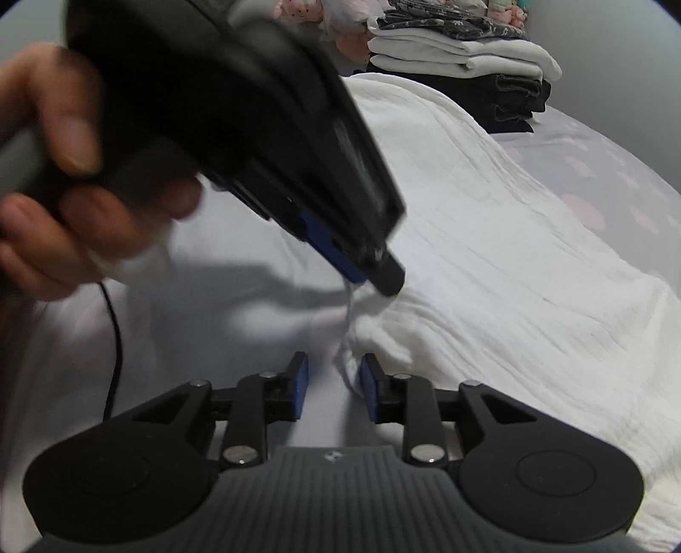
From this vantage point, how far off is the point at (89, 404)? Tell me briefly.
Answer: 138 millimeters or so.
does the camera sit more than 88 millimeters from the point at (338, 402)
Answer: yes
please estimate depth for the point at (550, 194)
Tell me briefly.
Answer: 279 millimeters.
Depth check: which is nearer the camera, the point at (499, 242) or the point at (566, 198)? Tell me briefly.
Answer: The point at (499, 242).
